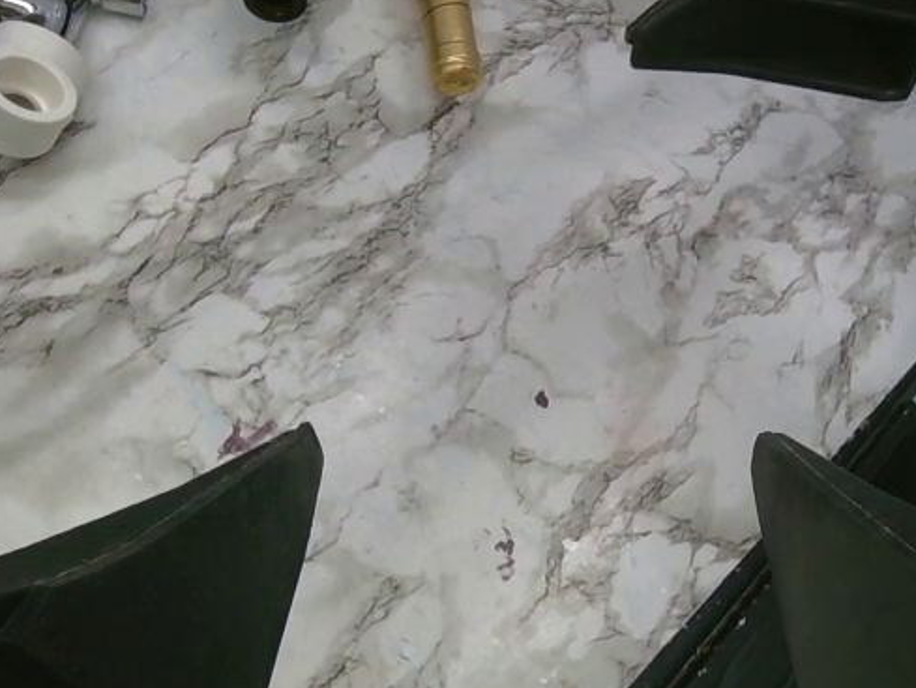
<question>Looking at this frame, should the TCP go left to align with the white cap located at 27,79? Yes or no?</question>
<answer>yes</answer>
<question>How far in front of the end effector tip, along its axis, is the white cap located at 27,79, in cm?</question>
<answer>Along the tool axis, the white cap located at 27,79 sits beyond the tool tip by 19.9 cm.</answer>
